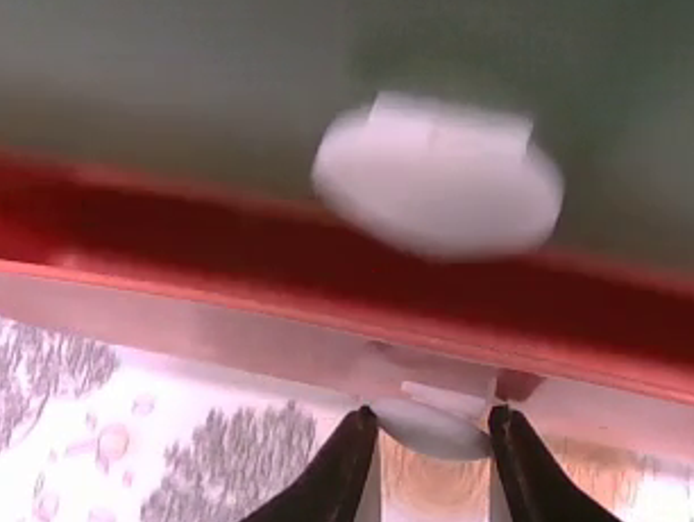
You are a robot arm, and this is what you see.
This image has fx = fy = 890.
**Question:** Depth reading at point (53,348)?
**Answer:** Point (53,348) sits about 28.0cm away.

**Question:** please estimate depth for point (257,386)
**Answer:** 26.5cm.

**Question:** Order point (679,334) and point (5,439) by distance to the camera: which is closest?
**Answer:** The closer one is point (679,334).

